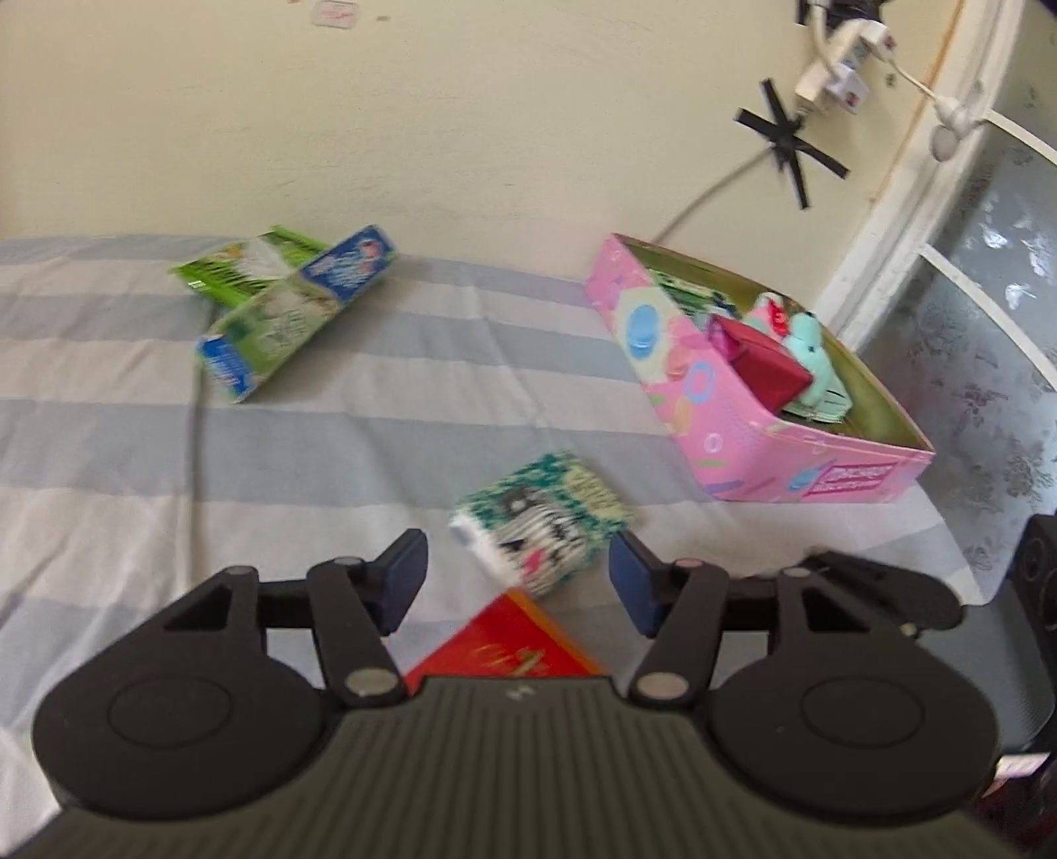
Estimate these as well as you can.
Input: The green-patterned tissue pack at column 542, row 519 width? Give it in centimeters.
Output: 5.6 centimeters
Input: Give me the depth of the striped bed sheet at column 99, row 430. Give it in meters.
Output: 0.190 meters
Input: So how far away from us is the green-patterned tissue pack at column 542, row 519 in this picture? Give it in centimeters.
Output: 22.3 centimeters
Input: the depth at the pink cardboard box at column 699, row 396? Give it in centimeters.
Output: 32.3 centimeters
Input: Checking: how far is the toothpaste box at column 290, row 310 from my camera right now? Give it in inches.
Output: 10.2 inches
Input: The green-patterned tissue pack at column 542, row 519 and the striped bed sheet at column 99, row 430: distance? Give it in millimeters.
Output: 236 millimeters
